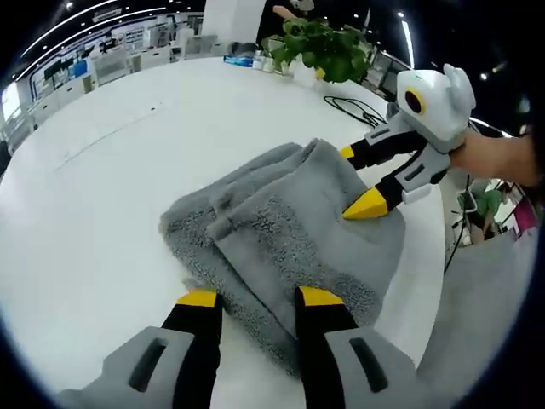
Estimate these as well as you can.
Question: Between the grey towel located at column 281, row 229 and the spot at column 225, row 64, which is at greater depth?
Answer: The spot at column 225, row 64, by depth.

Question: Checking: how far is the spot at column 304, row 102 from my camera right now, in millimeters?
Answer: I'd estimate 404 mm.

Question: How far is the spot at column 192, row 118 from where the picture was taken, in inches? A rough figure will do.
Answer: Roughly 10 in from the viewpoint.

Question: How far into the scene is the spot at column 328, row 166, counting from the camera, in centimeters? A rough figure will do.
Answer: The depth is 18 cm.

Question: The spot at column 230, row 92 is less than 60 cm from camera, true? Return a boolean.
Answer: True

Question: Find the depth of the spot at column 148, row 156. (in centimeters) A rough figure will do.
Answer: Maybe 19 cm.

